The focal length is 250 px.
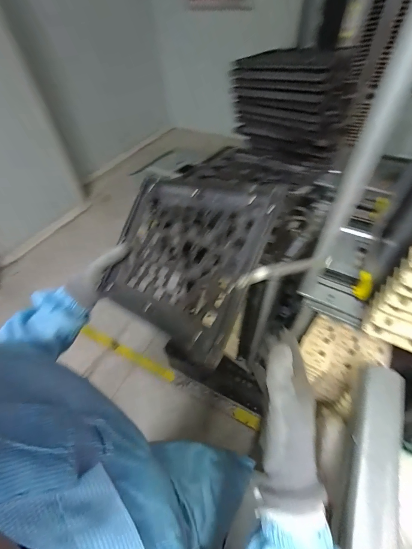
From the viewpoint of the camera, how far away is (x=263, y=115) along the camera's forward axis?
747mm

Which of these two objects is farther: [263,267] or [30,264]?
[30,264]

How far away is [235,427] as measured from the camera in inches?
38.68

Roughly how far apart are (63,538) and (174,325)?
221 mm

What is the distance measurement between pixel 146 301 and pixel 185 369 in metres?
0.744

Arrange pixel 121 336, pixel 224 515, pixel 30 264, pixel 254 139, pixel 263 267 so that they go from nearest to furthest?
1. pixel 263 267
2. pixel 224 515
3. pixel 254 139
4. pixel 121 336
5. pixel 30 264

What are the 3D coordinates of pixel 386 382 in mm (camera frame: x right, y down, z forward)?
(262, 157, 367)

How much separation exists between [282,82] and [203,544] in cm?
98.7

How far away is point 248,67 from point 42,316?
0.809 meters

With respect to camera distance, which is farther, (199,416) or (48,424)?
(199,416)

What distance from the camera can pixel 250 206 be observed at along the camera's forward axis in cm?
34.1

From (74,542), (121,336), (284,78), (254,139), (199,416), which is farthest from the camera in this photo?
(121,336)

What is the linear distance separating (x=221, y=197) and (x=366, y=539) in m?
0.442

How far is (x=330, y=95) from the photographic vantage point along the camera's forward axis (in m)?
0.644

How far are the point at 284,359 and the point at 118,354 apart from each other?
1.076 metres

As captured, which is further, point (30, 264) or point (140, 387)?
point (30, 264)

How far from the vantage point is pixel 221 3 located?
2022 millimetres

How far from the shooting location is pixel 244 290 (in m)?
0.307

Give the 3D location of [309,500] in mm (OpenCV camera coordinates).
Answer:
(85, 186, 207)

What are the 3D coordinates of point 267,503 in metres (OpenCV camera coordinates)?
(0.054, 0.201, 0.223)

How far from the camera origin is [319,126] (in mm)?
696

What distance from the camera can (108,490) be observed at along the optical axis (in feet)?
0.641

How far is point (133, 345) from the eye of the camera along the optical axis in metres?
1.175
